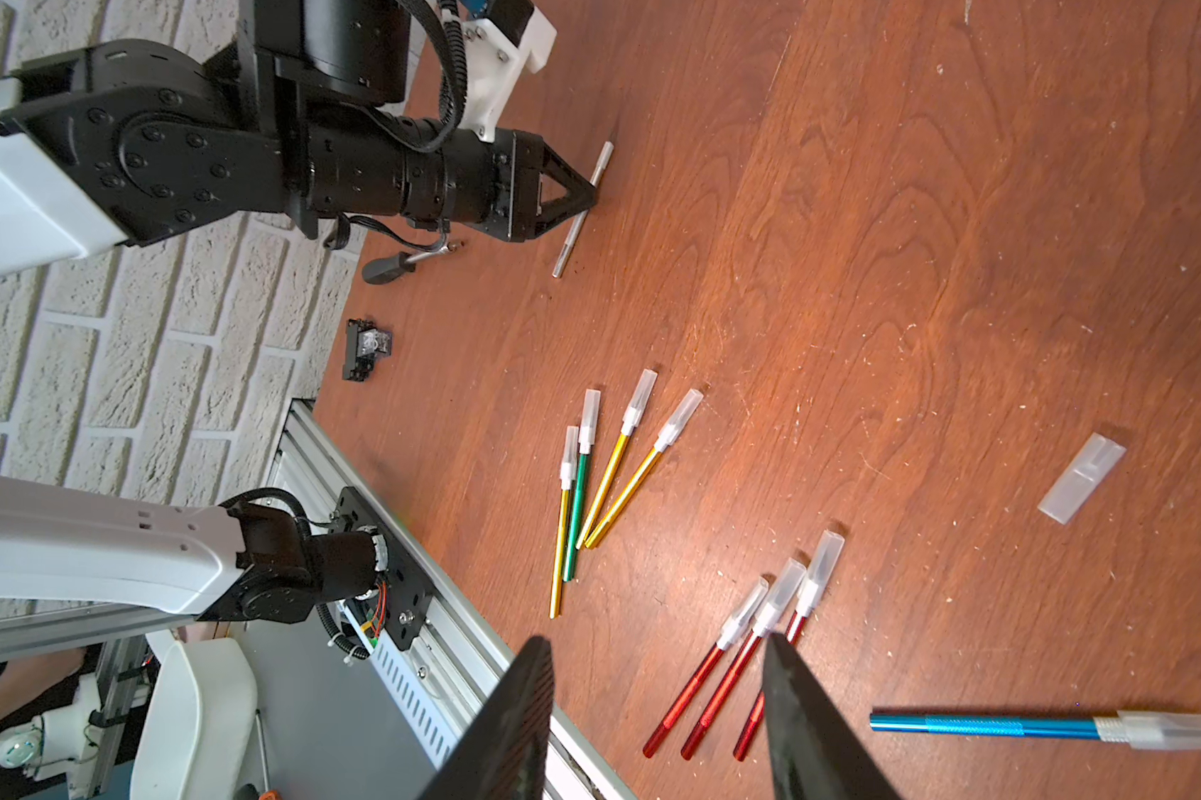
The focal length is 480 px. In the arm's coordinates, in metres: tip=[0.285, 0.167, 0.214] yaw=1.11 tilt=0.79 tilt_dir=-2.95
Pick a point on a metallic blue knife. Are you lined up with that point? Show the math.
Metallic blue knife: pixel (995, 725)
Going straight down, the gripper lands at: (661, 664)
Offset right in the image ~ 0.060 m
Offset up in the image ~ -0.075 m
Image right, in the arm's axes = (cos(yaw), sin(yaw)) = (cos(1.11), sin(1.11)) = (0.445, 0.896)
Image up, in the arm's axes = (-sin(yaw), cos(yaw)) = (-0.896, 0.445)
Move = offset right * image right + offset up * image up = 0.060 * (0.445, 0.896) + (-0.075) * (-0.896, 0.445) = (0.094, 0.020) m
Target = tip + move = (0.285, 0.167) + (0.094, 0.020) = (0.379, 0.187) m
Length of the move = sqrt(0.094**2 + 0.020**2) = 0.096 m
Lined up (within 0.02 m)? 0.096 >= 0.02, so no
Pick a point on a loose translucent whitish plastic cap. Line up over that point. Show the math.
Loose translucent whitish plastic cap: pixel (1081, 480)
Going straight down, the gripper lands at: (661, 664)
Offset right in the image ~ 0.100 m
Offset up in the image ~ 0.032 m
Image right, in the arm's axes = (cos(yaw), sin(yaw)) = (cos(1.11), sin(1.11)) = (0.445, 0.896)
Image up, in the arm's axes = (-sin(yaw), cos(yaw)) = (-0.896, 0.445)
Move = offset right * image right + offset up * image up = 0.100 * (0.445, 0.896) + 0.032 * (-0.896, 0.445) = (0.016, 0.104) m
Target = tip + move = (0.285, 0.167) + (0.016, 0.104) = (0.301, 0.271) m
Length of the move = sqrt(0.016**2 + 0.104**2) = 0.105 m
Lined up before the move (within 0.02 m)? 0.105 >= 0.02, so no
